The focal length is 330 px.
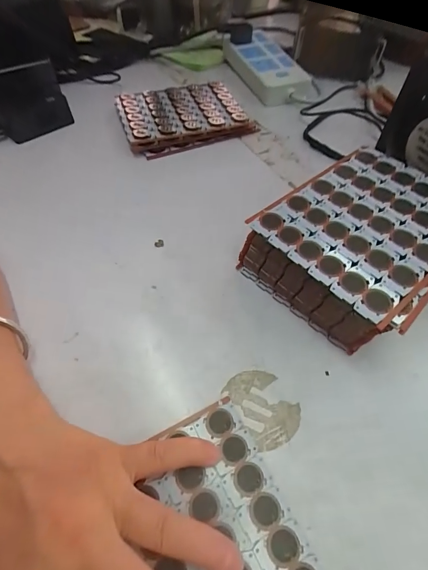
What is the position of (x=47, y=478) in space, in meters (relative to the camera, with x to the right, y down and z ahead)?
(-0.080, 0.093, 0.160)

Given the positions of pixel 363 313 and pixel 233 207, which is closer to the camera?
pixel 363 313

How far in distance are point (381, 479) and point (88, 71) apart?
0.577 metres

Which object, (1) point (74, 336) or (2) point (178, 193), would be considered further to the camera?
(2) point (178, 193)

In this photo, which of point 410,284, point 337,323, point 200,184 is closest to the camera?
point 410,284

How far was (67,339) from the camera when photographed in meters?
0.251

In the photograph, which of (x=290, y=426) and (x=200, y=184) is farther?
(x=200, y=184)

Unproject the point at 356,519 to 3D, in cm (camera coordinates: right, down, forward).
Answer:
(8.3, 13.6, 19.2)

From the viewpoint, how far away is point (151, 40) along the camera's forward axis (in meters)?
0.524

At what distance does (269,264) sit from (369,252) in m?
0.072

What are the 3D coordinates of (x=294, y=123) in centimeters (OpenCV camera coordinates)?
(10.4, -20.9, 43.0)

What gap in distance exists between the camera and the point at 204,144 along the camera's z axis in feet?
1.300

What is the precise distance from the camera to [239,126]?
0.397 metres

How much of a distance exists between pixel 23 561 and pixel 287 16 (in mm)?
967

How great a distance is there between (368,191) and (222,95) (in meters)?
0.263

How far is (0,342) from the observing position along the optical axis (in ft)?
0.663

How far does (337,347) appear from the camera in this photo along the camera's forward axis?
25.2cm

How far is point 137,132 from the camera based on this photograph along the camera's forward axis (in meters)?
0.376

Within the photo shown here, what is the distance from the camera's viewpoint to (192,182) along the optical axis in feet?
1.294

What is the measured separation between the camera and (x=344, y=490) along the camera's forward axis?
0.660ft

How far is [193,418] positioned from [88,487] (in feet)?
0.246

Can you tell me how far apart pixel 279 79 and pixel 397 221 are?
0.987 ft

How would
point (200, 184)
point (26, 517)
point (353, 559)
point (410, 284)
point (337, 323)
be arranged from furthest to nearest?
1. point (200, 184)
2. point (337, 323)
3. point (410, 284)
4. point (353, 559)
5. point (26, 517)
